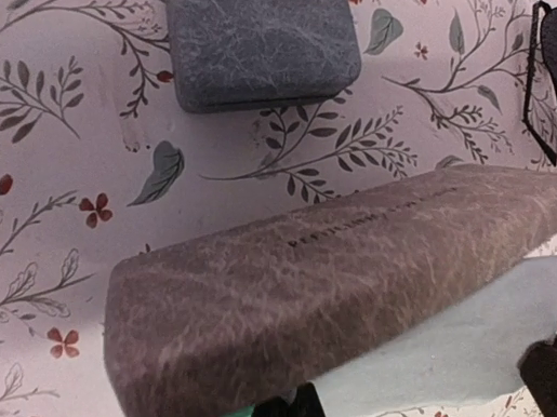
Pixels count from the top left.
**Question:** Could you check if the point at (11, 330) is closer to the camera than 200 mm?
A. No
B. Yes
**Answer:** B.

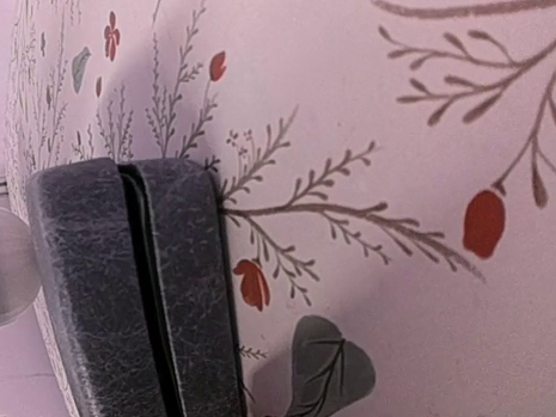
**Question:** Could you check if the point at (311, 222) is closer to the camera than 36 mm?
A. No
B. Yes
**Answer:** A.

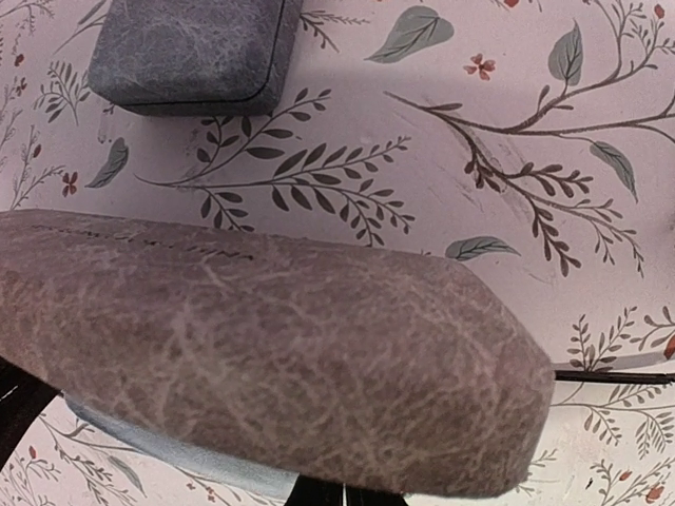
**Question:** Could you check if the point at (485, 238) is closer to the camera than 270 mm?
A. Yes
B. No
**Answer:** A.

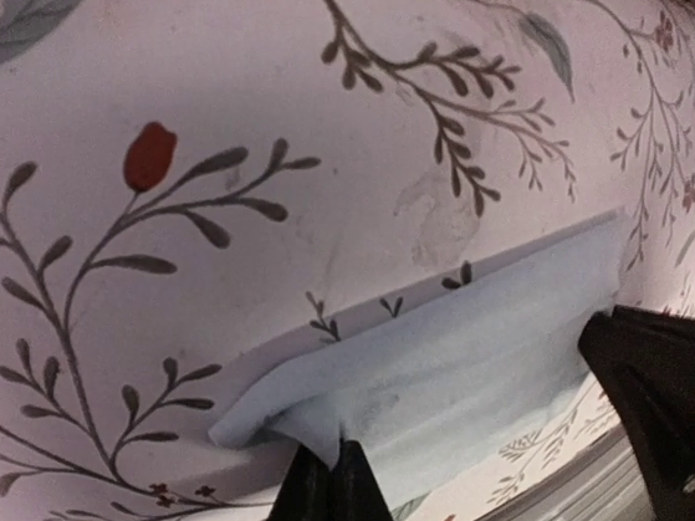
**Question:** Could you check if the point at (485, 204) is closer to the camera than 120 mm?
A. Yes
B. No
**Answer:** A.

